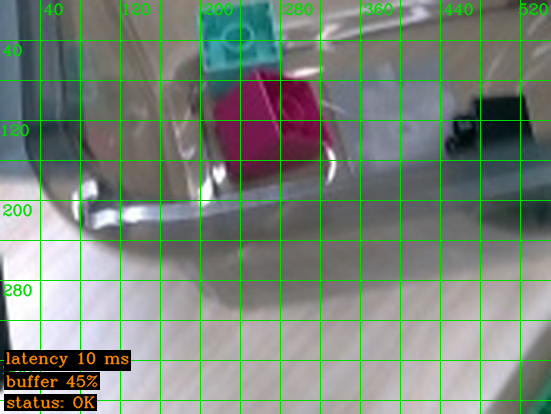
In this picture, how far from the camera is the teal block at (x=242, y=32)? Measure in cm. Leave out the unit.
28.2

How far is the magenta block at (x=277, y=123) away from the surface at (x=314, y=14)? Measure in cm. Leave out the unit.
7.9

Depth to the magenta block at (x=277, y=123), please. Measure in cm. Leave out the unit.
26.4

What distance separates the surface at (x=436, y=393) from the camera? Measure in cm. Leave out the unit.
24.9

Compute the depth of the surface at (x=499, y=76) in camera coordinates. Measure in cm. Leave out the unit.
30.1

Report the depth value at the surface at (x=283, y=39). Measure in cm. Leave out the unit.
31.0

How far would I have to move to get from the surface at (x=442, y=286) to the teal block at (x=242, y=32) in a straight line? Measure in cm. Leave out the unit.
13.0

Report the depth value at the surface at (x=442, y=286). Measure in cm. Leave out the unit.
26.4

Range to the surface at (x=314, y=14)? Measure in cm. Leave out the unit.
31.7

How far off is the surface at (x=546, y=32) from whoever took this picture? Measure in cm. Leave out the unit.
31.0

